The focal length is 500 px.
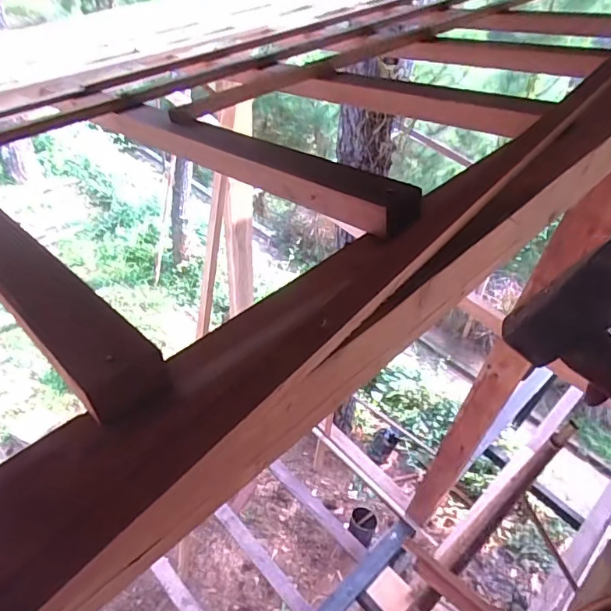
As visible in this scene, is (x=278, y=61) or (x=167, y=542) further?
(x=278, y=61)

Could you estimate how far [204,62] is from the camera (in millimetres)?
1405

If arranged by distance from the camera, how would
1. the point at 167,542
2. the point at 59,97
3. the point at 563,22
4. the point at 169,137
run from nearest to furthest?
the point at 167,542 → the point at 169,137 → the point at 59,97 → the point at 563,22

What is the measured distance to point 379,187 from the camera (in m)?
0.633

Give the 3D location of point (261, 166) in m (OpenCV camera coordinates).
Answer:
(-0.065, -0.205, 0.737)

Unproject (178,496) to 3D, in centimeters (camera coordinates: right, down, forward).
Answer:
(-10.9, 16.5, 43.2)

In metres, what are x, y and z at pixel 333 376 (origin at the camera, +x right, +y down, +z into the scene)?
(0.027, 0.068, 0.480)

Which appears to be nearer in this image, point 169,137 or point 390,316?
point 390,316

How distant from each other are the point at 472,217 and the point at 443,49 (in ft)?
3.077

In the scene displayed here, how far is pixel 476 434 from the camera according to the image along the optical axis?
2442mm

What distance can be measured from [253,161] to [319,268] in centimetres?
25.5

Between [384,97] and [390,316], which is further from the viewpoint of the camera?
[384,97]

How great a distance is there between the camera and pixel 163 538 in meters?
0.418

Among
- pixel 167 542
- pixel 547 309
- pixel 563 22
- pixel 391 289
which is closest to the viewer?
pixel 547 309

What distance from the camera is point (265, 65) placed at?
4.218 feet

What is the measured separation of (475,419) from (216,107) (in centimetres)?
185.6

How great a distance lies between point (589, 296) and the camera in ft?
1.003

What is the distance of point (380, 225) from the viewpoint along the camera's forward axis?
2.020 feet

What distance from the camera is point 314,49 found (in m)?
1.373

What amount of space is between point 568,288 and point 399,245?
0.325 metres

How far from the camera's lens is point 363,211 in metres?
0.620

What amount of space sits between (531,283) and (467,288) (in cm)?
114.0

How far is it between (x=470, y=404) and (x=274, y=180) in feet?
6.044
